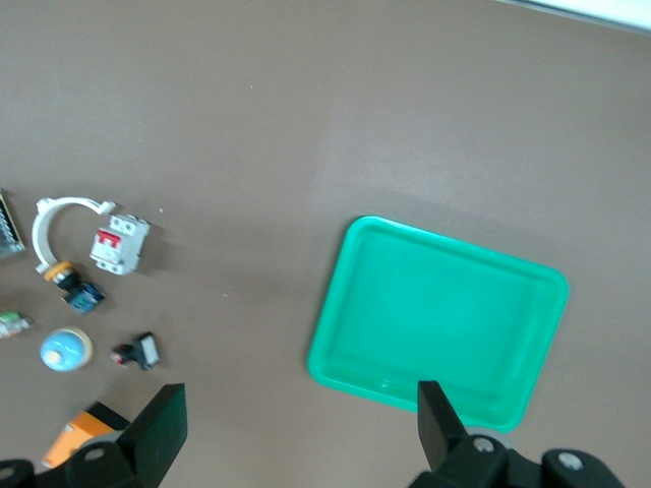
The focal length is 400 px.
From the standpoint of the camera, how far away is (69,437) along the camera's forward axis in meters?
0.556

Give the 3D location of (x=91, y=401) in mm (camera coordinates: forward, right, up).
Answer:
(622, -378, -248)

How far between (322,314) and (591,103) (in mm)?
489

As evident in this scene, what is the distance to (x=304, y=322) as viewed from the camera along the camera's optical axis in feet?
1.969

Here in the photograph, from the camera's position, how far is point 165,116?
1.866 ft

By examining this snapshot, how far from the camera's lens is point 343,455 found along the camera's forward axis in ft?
2.049

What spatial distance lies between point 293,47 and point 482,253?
1.309ft

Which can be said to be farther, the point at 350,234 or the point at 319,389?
the point at 319,389

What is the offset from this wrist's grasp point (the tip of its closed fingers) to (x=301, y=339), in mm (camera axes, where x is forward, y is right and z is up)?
(439, -30, -83)

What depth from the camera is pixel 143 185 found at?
1.907 ft

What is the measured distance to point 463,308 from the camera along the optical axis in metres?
0.592

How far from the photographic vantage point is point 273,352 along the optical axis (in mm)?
607

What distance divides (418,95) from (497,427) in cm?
50.5

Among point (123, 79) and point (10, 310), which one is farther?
point (10, 310)

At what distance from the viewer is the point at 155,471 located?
0.400 ft

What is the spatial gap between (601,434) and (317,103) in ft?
2.199

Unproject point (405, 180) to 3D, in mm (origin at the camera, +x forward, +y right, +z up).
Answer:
(572, 112, 95)

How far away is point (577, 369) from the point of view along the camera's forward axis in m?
0.600

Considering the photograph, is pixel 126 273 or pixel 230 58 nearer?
pixel 230 58

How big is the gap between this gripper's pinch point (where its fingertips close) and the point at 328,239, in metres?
0.427

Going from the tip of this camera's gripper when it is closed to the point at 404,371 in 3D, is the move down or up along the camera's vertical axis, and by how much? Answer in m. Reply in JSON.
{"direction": "down", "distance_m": 0.135}

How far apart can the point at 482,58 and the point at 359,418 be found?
56.5 cm

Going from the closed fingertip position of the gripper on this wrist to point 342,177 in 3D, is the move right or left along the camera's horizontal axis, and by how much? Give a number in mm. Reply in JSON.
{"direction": "right", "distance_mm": 32}

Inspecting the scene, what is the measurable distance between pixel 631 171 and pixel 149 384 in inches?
31.25

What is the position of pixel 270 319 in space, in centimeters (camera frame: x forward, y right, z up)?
(60.1, -8.8, -11.3)
